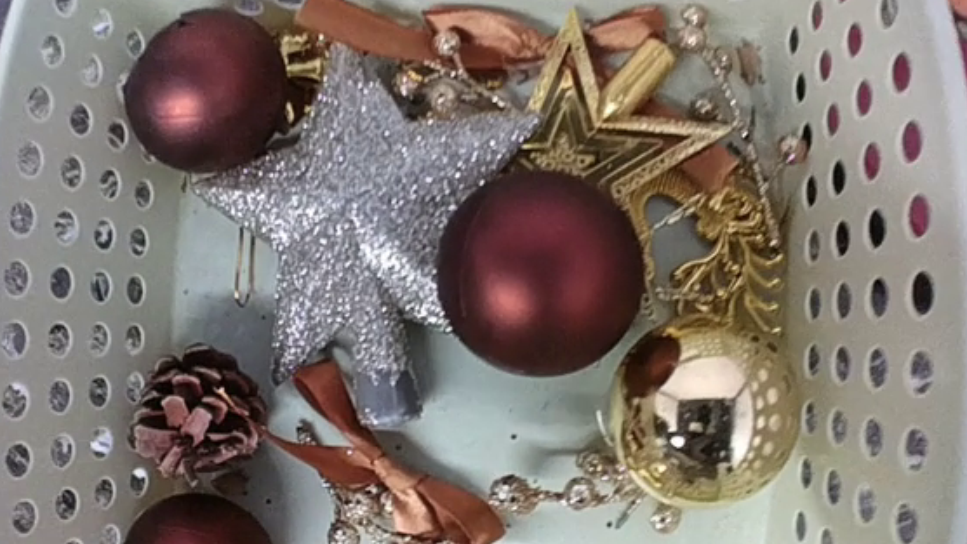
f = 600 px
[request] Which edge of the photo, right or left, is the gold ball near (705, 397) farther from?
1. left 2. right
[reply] 1
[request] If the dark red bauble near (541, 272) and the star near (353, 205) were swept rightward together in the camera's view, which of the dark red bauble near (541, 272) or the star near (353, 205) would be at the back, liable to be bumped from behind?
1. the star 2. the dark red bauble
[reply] 1
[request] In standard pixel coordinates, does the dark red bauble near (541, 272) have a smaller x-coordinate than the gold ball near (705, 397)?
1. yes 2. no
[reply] 1
